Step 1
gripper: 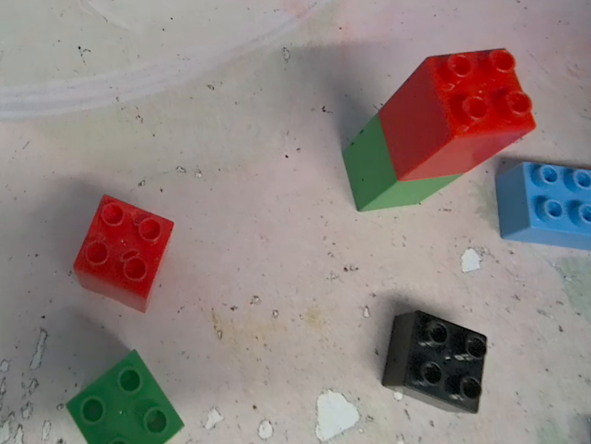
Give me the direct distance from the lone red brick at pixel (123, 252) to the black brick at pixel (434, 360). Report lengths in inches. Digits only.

5.4

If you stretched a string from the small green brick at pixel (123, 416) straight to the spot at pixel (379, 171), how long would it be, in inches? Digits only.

5.8

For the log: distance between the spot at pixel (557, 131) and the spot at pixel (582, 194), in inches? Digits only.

1.8

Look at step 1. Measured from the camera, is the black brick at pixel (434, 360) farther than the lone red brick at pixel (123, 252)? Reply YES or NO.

YES

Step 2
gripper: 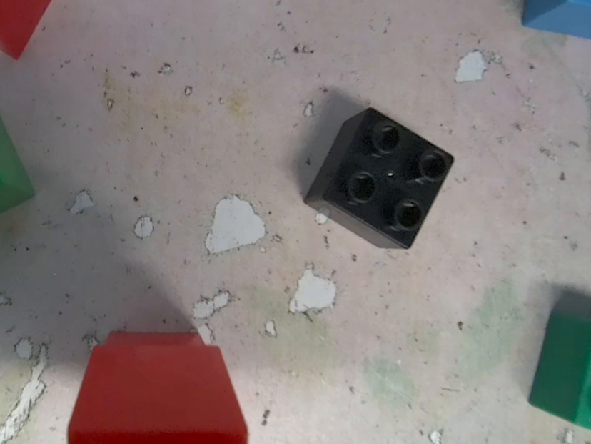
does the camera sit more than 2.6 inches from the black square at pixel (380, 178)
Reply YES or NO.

YES

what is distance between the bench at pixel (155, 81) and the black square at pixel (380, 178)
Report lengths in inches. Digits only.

3.1

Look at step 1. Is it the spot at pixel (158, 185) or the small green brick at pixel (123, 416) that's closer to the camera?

small green brick at pixel (123, 416)

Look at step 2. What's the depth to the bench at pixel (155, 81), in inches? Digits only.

6.3

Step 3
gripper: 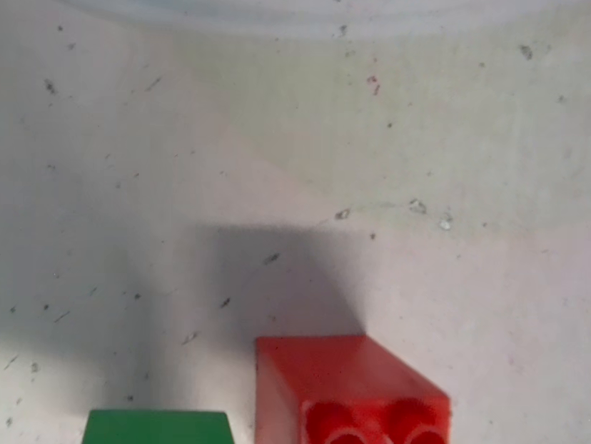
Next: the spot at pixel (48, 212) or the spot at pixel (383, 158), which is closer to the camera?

spot at pixel (48, 212)

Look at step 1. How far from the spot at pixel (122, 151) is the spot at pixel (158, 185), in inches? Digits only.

1.0

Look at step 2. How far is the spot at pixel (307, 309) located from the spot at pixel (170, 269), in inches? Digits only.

2.0

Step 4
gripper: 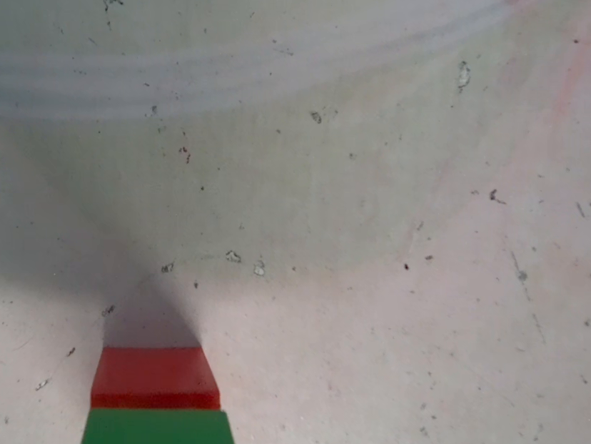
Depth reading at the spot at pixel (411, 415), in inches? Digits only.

6.8

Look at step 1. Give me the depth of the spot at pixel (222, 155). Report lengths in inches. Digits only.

9.7

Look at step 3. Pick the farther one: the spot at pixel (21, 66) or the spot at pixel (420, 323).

spot at pixel (420, 323)

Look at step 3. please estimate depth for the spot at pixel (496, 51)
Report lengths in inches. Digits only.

5.9

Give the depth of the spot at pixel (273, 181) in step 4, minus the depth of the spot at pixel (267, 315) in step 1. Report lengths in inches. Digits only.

-3.1

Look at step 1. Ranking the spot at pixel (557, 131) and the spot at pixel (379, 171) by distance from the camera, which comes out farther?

spot at pixel (557, 131)

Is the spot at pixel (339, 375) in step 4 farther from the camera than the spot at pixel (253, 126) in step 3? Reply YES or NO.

YES

